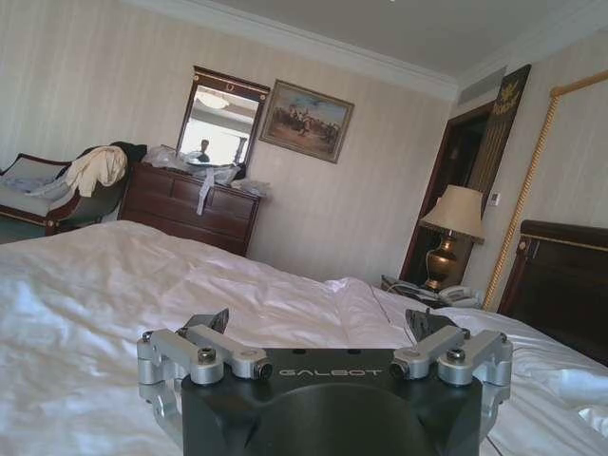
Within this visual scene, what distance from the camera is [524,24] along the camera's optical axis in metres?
2.521

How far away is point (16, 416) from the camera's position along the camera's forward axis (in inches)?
19.06

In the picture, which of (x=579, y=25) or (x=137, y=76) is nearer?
(x=579, y=25)

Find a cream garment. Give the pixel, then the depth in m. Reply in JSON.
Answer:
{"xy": [93, 170], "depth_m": 2.904}

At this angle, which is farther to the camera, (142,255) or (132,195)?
(132,195)

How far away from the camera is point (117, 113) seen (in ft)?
11.907

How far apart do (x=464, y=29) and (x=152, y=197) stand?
112.31 inches

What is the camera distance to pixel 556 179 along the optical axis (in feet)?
6.599

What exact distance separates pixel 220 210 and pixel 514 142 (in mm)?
2320

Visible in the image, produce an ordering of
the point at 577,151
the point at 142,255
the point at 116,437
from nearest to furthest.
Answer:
the point at 116,437
the point at 142,255
the point at 577,151

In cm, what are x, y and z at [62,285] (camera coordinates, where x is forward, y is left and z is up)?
(88.3, 56.9, -13.1)

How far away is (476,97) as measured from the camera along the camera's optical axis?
10.667 ft

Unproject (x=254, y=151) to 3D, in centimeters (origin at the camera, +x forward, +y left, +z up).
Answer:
(372.0, 45.7, 79.3)

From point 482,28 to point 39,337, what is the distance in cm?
321.4

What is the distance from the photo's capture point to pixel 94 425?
500 mm

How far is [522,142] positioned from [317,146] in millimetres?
1860

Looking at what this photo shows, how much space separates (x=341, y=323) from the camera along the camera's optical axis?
124.8cm

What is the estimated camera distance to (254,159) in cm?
372.8
